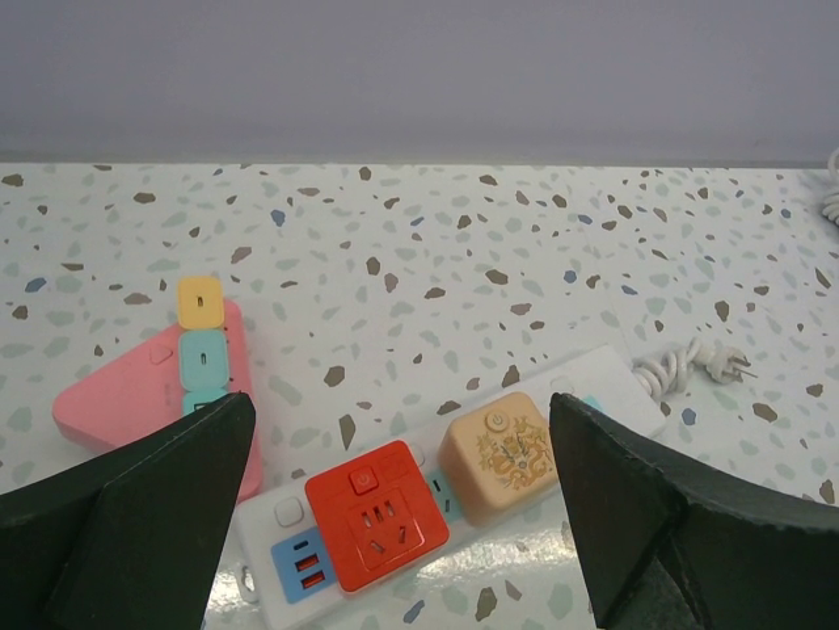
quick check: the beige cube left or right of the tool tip Right.
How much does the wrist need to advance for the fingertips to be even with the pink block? 10 cm.
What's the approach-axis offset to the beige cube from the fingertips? 5 cm.
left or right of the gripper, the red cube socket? Left.
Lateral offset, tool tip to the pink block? Left by 18 cm.
